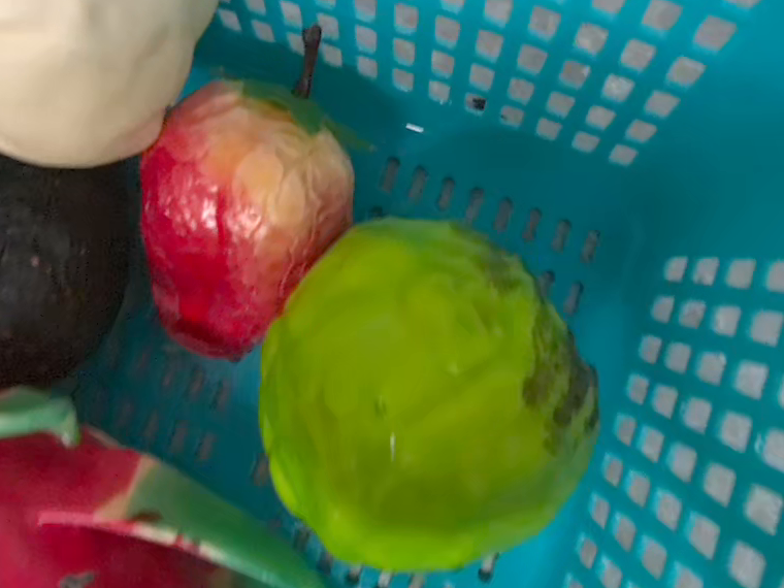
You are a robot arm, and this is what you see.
- An arrow drawn on the photo from the small red fruit seen at (248, 173) to the green fruit seen at (426, 396) points which way horizontally, left or right?
1: left
2: right
- 2: right
- If the green fruit seen at (426, 396) were shoved straight away from the small red fruit seen at (248, 173), which way would it slide in the camera's view, left or right?
1: left
2: right
- 2: right
- Which side of the photo is the black rough-skinned fruit seen at (13, 237) not on, left or right?
1: left
2: right
- 2: right
- Measuring in pixels up from the bottom edge of the photo, is the small red fruit seen at (248, 173) at a greater height than the green fruit seen at (426, 396)?
1: no
2: yes
- 2: yes
- If the picture loses rows of pixels from its bottom, does the green fruit seen at (426, 396) outlast the black rough-skinned fruit seen at (13, 237)?
1: no
2: yes
- 1: no
